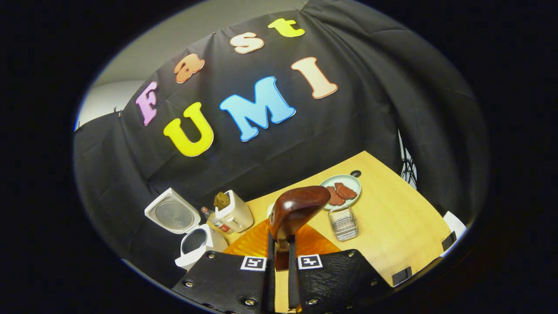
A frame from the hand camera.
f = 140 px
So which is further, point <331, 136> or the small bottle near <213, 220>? point <331, 136>
